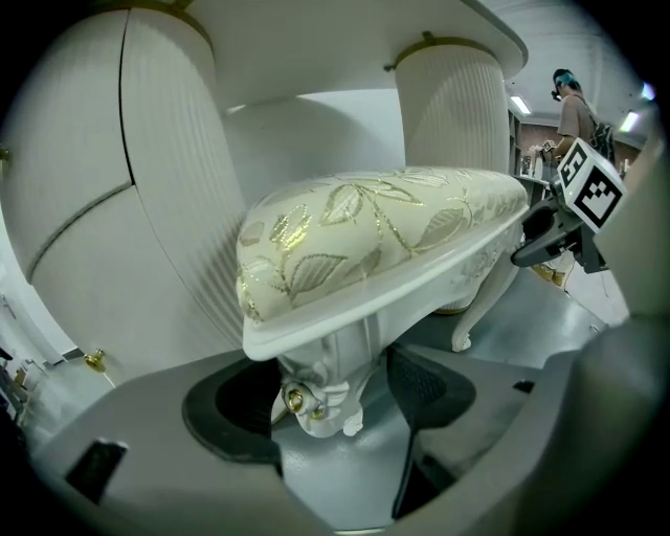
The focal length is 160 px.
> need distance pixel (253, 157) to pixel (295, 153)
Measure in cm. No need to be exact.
Somewhere around 13 centimetres.
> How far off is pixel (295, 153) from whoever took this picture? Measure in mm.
Estimated at 421 millimetres.
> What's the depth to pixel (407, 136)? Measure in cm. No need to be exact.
Close to 31 centimetres.
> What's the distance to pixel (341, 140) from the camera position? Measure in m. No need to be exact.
About 0.45 metres.
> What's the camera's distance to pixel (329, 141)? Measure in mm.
Its depth is about 438 millimetres.
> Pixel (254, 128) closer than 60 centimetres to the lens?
yes
